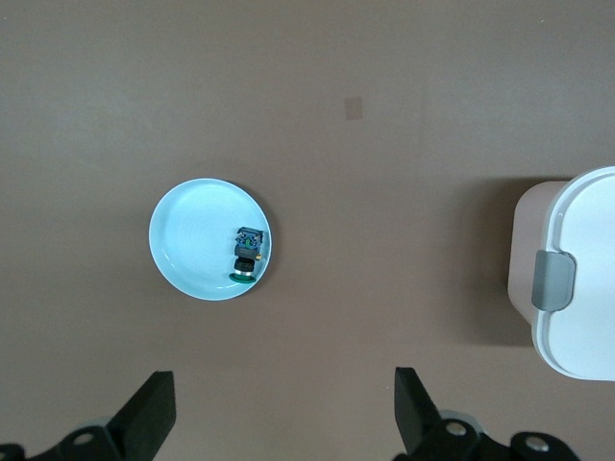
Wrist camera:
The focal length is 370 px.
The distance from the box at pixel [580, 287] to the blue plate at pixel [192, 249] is 50 centimetres.
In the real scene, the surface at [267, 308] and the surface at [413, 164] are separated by 31 centimetres, point to point.
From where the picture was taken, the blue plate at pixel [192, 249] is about 57 centimetres away.
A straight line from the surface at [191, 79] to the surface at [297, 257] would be 30 centimetres long.
